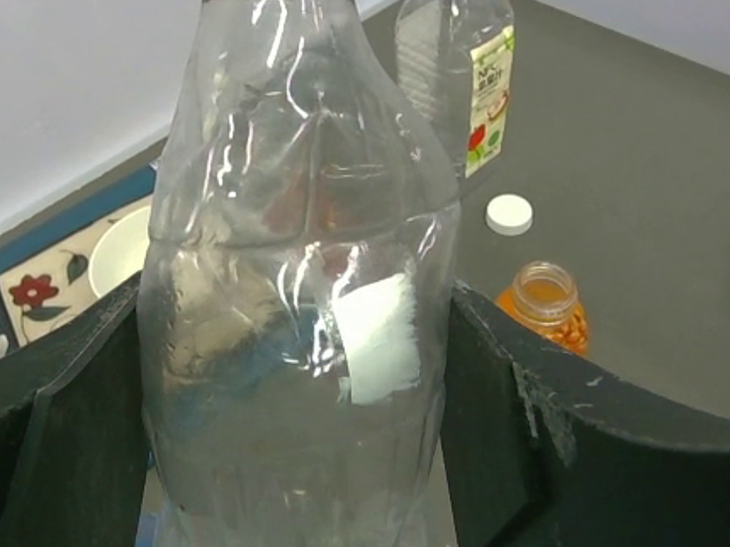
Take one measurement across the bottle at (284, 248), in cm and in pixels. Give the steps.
Real size ≈ 5.1 cm
Edge pixels: (152, 237), (452, 263)
Apparent size = √((452 − 152)² + (263 − 237)²) = 301 px
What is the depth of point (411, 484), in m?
0.115
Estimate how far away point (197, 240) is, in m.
0.105
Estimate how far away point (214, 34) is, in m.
0.108
